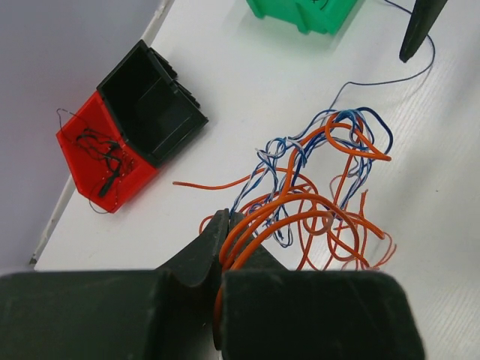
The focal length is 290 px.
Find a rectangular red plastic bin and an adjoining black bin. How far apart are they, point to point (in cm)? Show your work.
Rectangular red plastic bin: pixel (88, 172), depth ≈ 51.5 cm
Adjoining black bin: pixel (155, 112), depth ≈ 54.3 cm
Difference across the image ≈ 15.7 cm
Depth difference = 54.3 - 51.5 = 2.8 cm
Straight-line distance = √(difference across the image² + depth difference²) = √(15.7² + 2.8²) = 15.9 cm
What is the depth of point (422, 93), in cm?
36.0
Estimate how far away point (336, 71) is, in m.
0.413
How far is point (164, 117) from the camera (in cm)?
53.1
